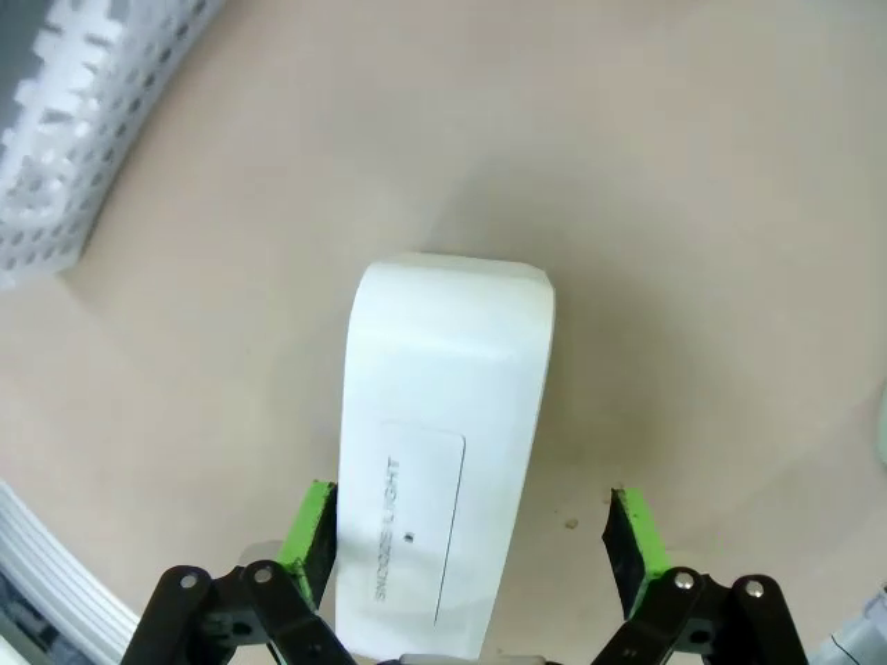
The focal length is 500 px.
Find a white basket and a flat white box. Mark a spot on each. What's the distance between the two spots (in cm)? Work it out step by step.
White basket: pixel (69, 125), depth ≈ 13.1 cm
Flat white box: pixel (444, 414), depth ≈ 12.0 cm
Difference in the image plane ≈ 16.4 cm
Depth difference = 13.1 - 12.0 = 1.1 cm
Total distance = √(difference in the image plane² + depth difference²) = √(16.4² + 1.1²) = 16.4 cm
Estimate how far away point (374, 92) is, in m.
0.165
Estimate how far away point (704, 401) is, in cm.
18.2
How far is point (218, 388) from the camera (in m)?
0.202
